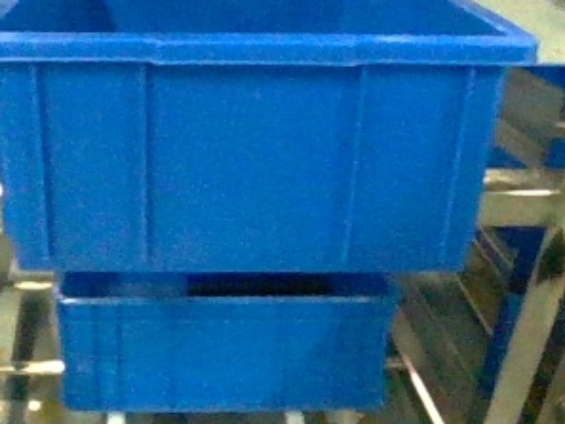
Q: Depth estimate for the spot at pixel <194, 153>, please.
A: Estimated at 487 millimeters.
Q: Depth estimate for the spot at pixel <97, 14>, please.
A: Estimated at 866 millimeters.
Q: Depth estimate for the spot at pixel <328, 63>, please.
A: Estimated at 458 millimeters.
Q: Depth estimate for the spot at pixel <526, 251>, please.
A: Estimated at 783 millimeters.
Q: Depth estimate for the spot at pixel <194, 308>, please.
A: Estimated at 929 millimeters.
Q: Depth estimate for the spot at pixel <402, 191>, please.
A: Estimated at 525 millimeters.
